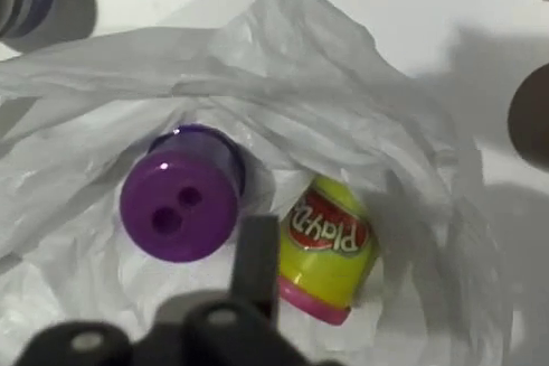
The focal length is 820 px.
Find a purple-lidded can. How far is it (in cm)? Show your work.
Position in the image: (181, 189)
Opposite edges: (144, 251), (228, 138)
Span in pixels = √((228 - 144)² + (251 - 138)²) = 141 px
Actual span ≈ 5.8 cm
Depth = focal length × actual span / span in pixels = 820 × 5.8 / 141 = 33.7 cm
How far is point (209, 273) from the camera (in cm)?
37.6
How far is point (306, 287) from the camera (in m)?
0.33
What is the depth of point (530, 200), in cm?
37.4
